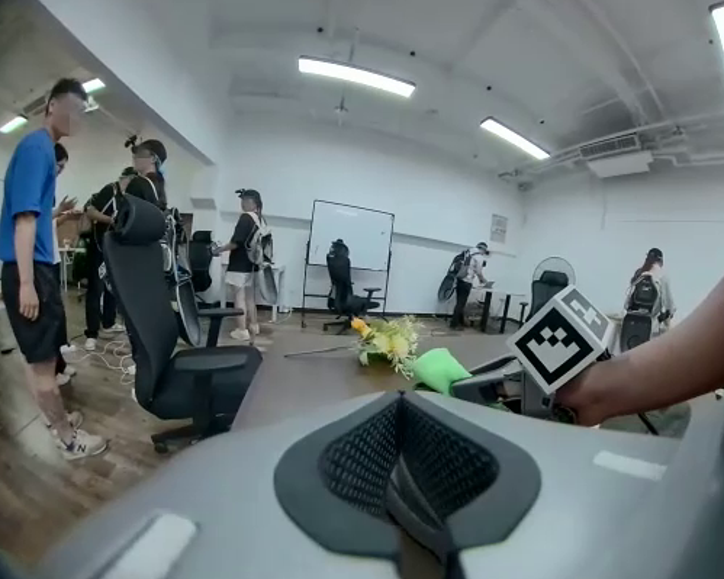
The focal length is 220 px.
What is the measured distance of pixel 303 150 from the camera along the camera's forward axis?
2961 mm

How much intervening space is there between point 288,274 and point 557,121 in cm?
459.9

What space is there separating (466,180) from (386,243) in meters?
2.02

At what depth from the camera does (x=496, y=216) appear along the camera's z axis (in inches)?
145.40

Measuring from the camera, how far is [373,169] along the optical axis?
3.19 m

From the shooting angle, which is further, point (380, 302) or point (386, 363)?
point (380, 302)

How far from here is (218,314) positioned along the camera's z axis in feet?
3.57

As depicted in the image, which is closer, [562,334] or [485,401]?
[562,334]

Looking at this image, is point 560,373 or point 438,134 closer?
point 560,373

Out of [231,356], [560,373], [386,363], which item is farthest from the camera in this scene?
[231,356]

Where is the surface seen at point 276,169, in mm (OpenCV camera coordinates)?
(-1303, -1753, 2947)

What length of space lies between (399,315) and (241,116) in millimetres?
4117

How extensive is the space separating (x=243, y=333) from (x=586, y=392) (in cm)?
267.3

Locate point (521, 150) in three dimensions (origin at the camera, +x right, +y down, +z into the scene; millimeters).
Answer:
(2632, -2416, 2720)

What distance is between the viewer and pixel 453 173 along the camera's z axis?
340.4 centimetres

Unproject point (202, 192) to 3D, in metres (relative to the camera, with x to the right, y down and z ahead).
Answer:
(-2.282, -1.332, 2.655)

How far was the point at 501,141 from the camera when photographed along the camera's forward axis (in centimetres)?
269.2

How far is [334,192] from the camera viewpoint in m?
3.17

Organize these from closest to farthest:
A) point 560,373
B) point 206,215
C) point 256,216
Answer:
1. point 560,373
2. point 256,216
3. point 206,215

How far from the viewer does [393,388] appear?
1.346 ft

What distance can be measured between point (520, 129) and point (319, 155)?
3083 mm

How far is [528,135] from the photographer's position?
2.34 m

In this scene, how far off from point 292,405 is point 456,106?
360.5cm
